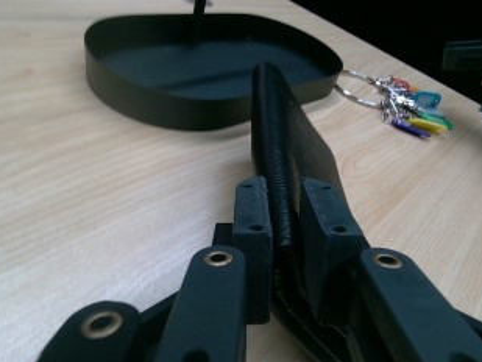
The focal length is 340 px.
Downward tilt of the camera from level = 40°
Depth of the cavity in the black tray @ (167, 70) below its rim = 28 mm
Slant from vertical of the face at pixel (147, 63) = 89°
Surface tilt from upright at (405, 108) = 86°
